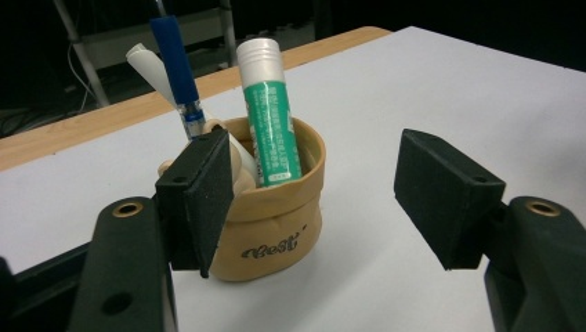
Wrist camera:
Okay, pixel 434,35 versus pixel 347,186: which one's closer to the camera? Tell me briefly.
Checking pixel 434,35 against pixel 347,186, the one with less depth is pixel 347,186.
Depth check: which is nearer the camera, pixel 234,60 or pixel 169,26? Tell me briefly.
Looking at pixel 234,60 and pixel 169,26, what sits nearer the lens is pixel 169,26.
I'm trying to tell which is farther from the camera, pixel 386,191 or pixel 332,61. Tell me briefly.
Measured from the camera, the farther of pixel 386,191 and pixel 332,61 is pixel 332,61.
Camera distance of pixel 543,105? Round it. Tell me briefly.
The z-distance from the camera to pixel 543,105 is 14 inches.
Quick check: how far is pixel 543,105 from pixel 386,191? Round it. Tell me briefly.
The vector from pixel 543,105 to pixel 386,191 has a length of 10 inches.
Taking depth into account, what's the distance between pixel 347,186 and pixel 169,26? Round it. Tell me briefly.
The vector from pixel 347,186 to pixel 169,26 has a length of 7 inches.
